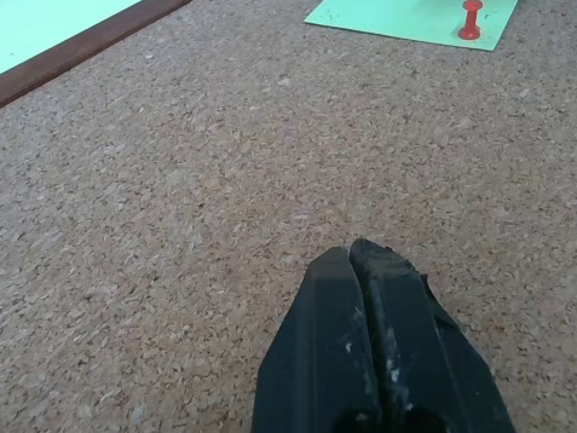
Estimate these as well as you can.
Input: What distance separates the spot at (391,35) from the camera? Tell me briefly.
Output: From the lens, the spot at (391,35) is about 177 millimetres away.
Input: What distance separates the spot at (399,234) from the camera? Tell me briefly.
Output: From the lens, the spot at (399,234) is about 113 millimetres away.
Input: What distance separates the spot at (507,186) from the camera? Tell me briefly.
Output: From the lens, the spot at (507,186) is about 120 millimetres away.
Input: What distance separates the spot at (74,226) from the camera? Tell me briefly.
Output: From the lens, the spot at (74,226) is about 127 millimetres away.
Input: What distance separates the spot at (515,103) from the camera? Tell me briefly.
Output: From the lens, the spot at (515,103) is about 142 millimetres away.
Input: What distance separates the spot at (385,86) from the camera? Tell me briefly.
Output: From the lens, the spot at (385,86) is about 155 millimetres away.
